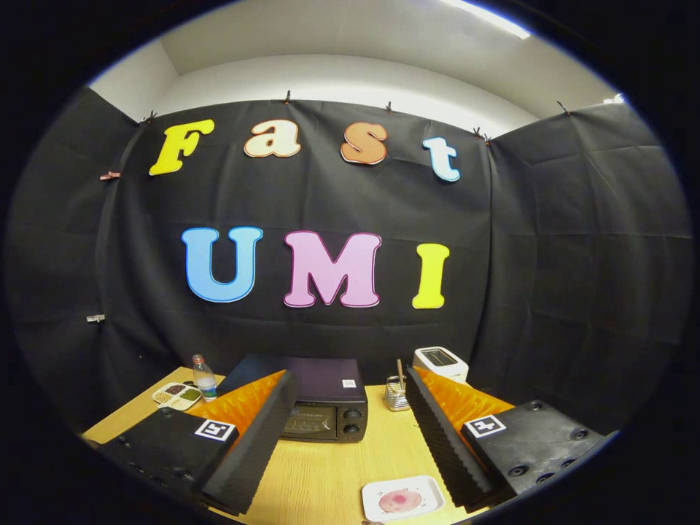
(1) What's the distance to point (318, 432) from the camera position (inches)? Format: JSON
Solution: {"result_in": 16.1}
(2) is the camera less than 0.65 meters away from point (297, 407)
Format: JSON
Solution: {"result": true}
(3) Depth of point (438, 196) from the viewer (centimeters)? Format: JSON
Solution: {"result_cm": 100.1}
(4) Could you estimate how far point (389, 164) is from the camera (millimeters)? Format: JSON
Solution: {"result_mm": 961}
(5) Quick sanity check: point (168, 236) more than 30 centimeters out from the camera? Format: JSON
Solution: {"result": true}
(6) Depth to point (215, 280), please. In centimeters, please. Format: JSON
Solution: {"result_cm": 80.8}
